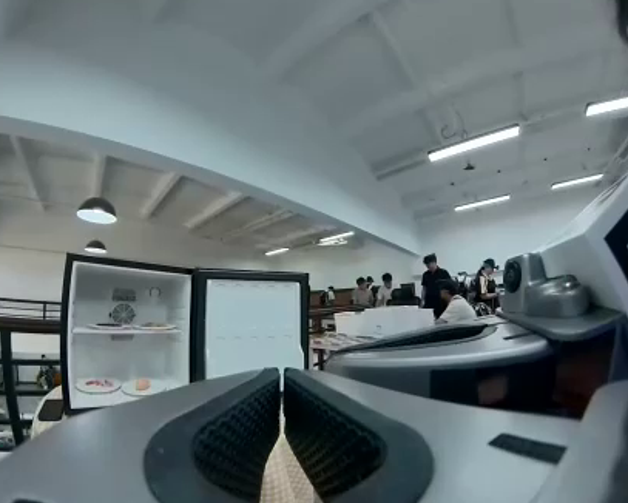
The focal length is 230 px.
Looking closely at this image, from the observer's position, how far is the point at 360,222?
355.3 centimetres

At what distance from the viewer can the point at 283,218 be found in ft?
16.164

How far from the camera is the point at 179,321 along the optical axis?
0.723 m

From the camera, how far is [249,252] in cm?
557.7

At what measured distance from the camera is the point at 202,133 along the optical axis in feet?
5.606

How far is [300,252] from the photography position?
5.637 m

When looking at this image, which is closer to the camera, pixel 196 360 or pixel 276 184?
pixel 196 360

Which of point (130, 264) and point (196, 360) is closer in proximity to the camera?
point (130, 264)

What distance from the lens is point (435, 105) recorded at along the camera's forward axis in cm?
281.0

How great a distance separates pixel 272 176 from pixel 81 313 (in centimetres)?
201.2

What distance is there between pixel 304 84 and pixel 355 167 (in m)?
1.573

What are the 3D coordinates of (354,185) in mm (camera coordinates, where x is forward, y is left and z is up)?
(3576, -634, 1015)

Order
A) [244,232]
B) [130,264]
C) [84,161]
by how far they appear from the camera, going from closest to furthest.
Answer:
1. [130,264]
2. [84,161]
3. [244,232]

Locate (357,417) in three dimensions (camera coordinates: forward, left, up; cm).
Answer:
(6.5, -1.5, -5.2)

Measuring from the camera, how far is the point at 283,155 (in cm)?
244.2

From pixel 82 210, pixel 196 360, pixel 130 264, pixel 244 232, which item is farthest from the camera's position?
pixel 244 232

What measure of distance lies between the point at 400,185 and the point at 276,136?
315.2 cm

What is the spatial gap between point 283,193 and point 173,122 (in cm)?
122.8

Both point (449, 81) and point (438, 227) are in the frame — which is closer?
point (449, 81)

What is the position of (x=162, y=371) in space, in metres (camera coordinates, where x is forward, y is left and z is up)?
(0.744, 0.584, -0.483)

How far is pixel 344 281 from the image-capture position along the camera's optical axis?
5.322m

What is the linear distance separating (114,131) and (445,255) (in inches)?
244.44

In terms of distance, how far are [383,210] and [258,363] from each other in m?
4.016
